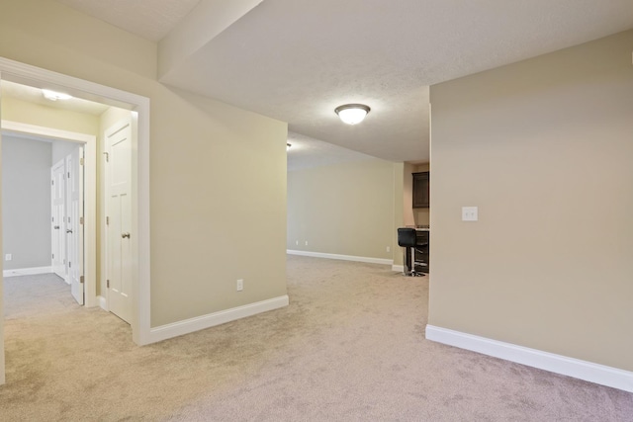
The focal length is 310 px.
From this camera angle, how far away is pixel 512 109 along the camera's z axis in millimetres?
2371

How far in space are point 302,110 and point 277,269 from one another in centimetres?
189

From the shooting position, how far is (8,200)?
552 centimetres

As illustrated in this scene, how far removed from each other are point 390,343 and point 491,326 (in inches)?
32.2

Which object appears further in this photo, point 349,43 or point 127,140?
point 127,140

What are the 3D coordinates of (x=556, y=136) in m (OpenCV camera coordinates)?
(1.73, -0.53, 2.20)

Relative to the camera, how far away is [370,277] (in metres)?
5.58

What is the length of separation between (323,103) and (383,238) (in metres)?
4.63

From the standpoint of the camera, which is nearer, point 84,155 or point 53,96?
point 53,96

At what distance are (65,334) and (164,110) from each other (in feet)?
7.40

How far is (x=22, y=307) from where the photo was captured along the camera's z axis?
3.64m

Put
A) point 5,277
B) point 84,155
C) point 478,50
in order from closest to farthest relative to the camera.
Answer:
1. point 478,50
2. point 84,155
3. point 5,277

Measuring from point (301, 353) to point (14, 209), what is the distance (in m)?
6.31

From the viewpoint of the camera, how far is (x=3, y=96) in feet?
10.4

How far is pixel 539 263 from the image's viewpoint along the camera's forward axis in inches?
88.8

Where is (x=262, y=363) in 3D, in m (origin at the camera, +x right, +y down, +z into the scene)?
(-0.40, 1.14, 2.28)

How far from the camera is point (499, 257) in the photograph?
7.95 feet

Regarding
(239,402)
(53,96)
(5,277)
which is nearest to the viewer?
(239,402)

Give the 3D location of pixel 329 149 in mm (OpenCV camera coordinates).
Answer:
(273, -1255, 6258)

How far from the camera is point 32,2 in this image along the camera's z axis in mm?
2043

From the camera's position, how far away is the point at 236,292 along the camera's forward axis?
331 centimetres

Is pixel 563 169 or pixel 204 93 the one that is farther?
pixel 204 93

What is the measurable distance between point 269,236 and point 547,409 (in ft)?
9.27
